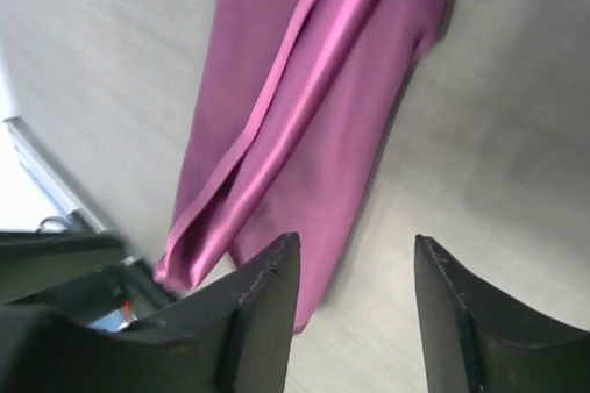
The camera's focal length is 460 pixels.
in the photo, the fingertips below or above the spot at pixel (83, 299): Above
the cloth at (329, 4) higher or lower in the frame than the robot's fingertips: Higher
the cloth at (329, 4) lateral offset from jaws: Left 9 millimeters
